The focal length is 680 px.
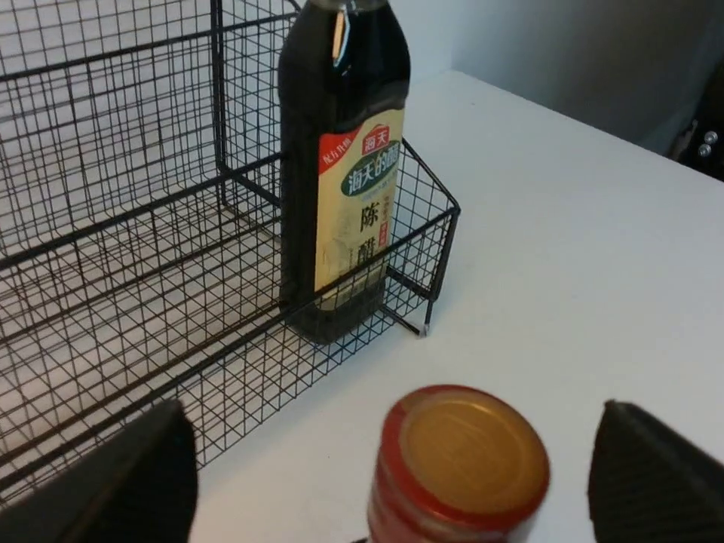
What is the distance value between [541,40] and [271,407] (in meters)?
0.885

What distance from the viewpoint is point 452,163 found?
0.785m

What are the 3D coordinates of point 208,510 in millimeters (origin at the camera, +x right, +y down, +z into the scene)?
(-89, 139, 397)

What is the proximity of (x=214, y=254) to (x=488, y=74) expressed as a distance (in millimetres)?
619

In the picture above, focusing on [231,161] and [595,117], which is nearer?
[231,161]

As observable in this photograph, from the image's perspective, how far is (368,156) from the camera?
370 mm

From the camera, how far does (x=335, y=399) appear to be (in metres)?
0.474

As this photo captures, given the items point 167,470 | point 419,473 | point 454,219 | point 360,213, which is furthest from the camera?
point 454,219

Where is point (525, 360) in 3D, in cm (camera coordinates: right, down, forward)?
(12.7, 7.0, 52.7)

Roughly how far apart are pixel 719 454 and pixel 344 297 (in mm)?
287

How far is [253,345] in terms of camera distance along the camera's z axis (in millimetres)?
496

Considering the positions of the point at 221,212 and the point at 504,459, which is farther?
the point at 221,212

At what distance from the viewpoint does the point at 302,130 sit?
35.7cm

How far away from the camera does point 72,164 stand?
0.553m

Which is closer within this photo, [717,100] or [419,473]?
[419,473]

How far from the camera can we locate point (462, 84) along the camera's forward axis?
98.4cm

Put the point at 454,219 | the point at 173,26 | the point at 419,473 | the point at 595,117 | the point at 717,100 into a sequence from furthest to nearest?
the point at 595,117
the point at 717,100
the point at 173,26
the point at 454,219
the point at 419,473

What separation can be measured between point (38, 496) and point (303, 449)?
36.4cm

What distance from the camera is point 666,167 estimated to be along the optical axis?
0.850m

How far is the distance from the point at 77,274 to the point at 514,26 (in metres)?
0.757

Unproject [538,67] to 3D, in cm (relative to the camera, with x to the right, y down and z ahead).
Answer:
(30.1, -34.8, 116.1)

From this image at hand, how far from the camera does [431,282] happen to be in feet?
1.635

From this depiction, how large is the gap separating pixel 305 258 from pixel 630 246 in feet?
1.348
